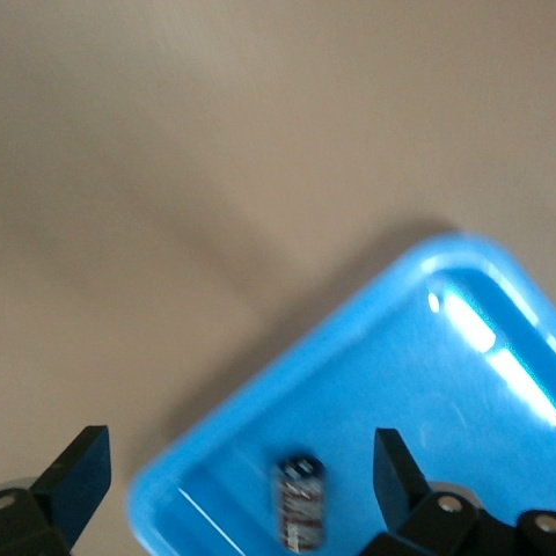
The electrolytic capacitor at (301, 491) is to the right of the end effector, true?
yes
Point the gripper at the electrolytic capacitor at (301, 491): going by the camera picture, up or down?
down
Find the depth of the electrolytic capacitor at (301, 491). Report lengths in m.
0.247 metres
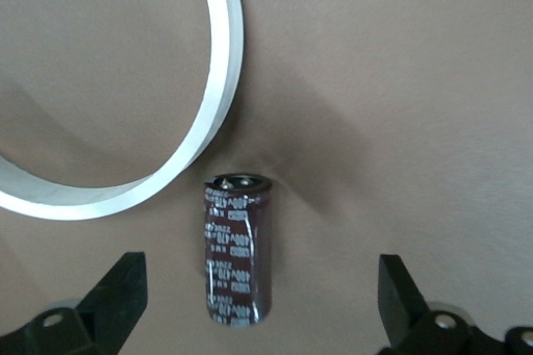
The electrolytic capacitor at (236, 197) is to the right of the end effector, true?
no
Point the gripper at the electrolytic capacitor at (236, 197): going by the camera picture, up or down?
up
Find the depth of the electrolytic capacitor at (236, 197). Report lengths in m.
0.164 metres
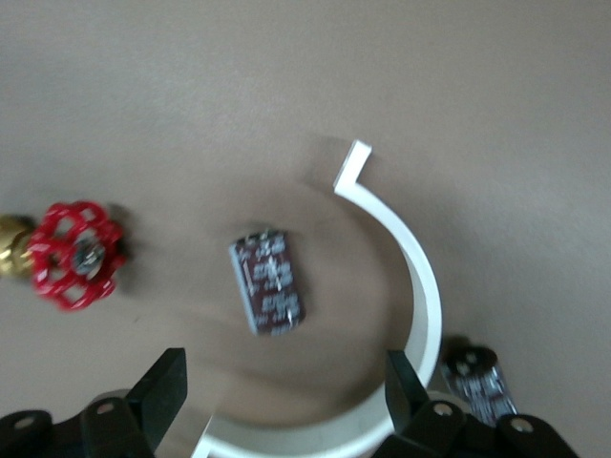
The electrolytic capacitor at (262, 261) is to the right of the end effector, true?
no
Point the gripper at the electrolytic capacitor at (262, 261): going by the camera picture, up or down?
up
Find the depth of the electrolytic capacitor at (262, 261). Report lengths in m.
0.177 metres
